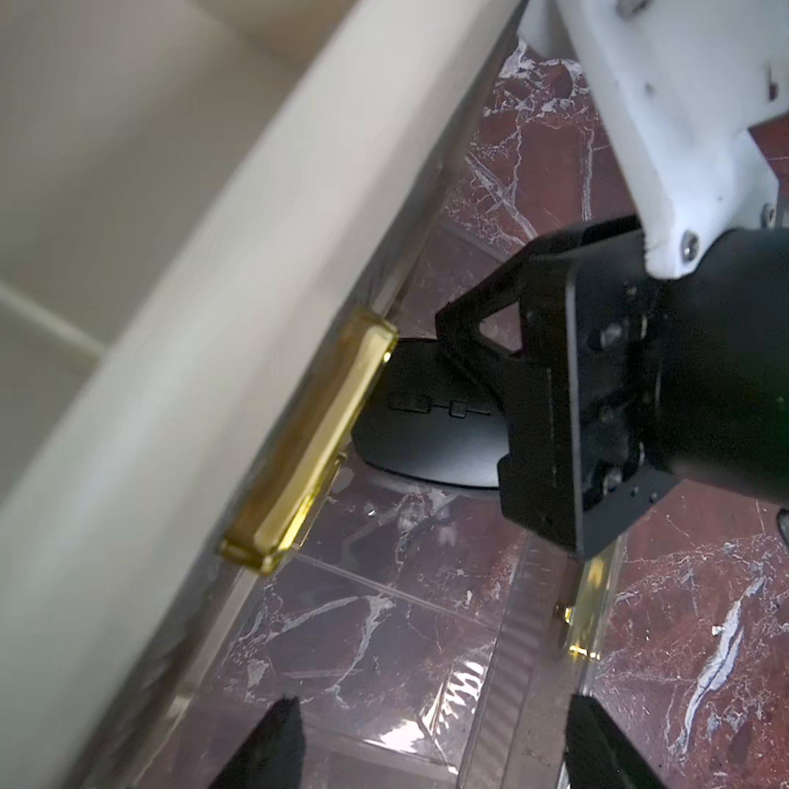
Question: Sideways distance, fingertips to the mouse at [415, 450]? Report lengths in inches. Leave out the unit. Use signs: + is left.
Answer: 0.3

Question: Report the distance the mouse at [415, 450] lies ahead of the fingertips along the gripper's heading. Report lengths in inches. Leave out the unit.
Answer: 4.4

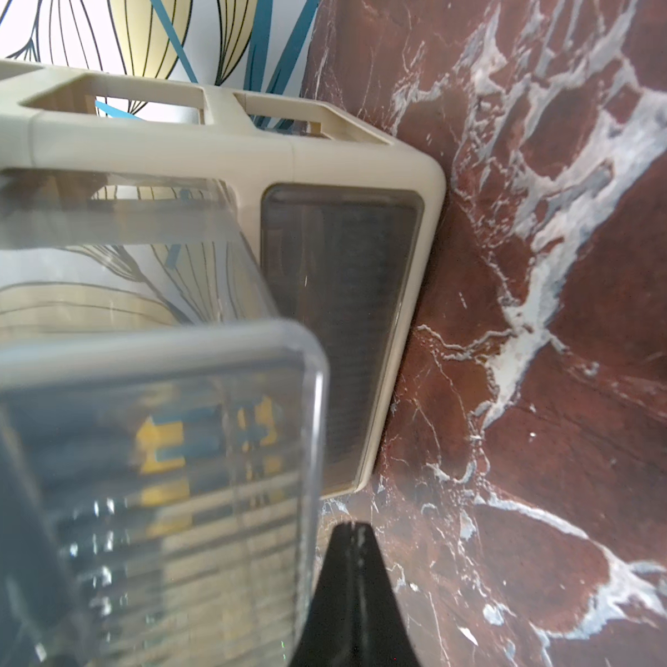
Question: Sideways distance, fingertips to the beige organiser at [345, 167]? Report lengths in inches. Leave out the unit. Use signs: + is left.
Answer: 0.1

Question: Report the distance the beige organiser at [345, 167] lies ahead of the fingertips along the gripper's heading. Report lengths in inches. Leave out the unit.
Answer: 3.4

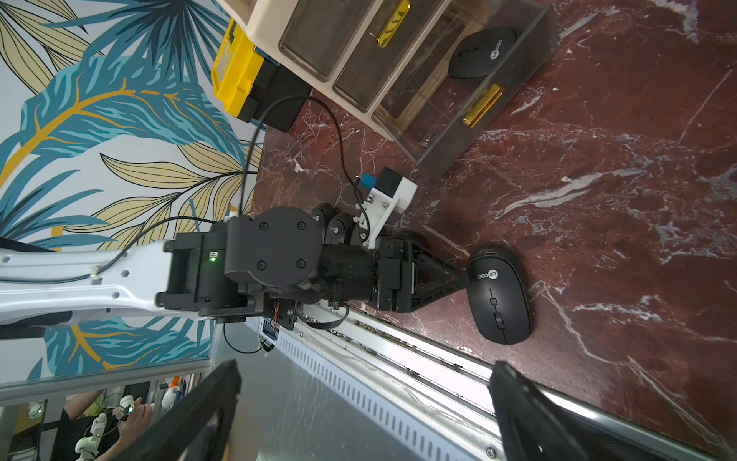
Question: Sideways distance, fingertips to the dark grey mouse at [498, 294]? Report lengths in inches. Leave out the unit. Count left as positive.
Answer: -5.6

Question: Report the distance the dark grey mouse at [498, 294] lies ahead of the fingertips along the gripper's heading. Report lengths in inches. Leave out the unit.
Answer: 6.0

